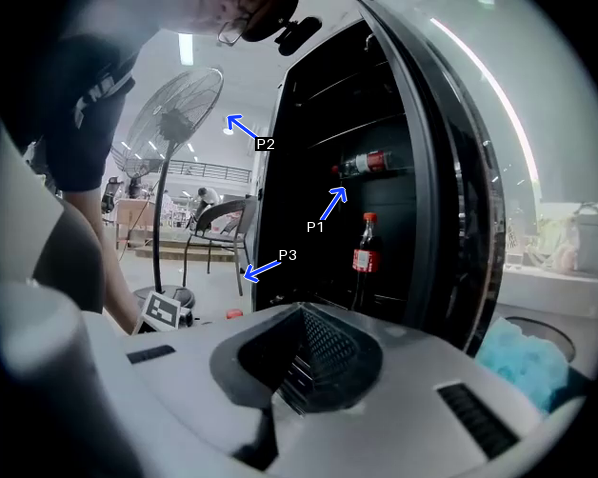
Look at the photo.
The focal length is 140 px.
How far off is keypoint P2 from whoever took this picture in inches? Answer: approximately 91.8 in
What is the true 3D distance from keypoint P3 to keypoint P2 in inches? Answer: approximately 127.1 in
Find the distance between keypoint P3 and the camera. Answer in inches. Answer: approximately 62.0 in
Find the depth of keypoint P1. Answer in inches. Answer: approximately 20.3 in
